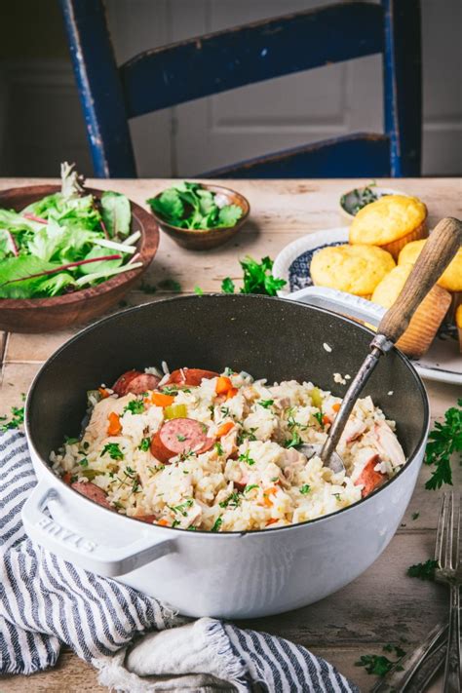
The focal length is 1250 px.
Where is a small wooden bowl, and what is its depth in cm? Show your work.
Position in the image: (207, 234)
Edges: (173, 239), (249, 205)
Apparent size = √((249 - 173)² + (239 - 205)²) = 83 px
Real size ≈ 8.0 cm
Distance from the camera = focal length · real size / apparent size = 1250 · 8.0 / 83 = 120.5 cm
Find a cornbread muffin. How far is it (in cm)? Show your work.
Position in the image: (421, 315)
Edges: (393, 269), (431, 342)
Apparent size = √((431 - 393)² + (342 - 269)²) = 82 px
Real size ≈ 6.9 cm
Distance from the camera = focal length · real size / apparent size = 1250 · 6.9 / 82 = 105.2 cm
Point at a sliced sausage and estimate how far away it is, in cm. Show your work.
Position in the image: (179, 439)
Edges: (151, 445), (206, 433)
Apparent size = √((206 - 151)² + (445 - 433)²) = 56 px
Real size ≈ 4.1 cm
Distance from the camera = focal length · real size / apparent size = 1250 · 4.1 / 56 = 91.5 cm
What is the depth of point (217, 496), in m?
0.877
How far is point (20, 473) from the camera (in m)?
0.953
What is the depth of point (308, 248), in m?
1.188
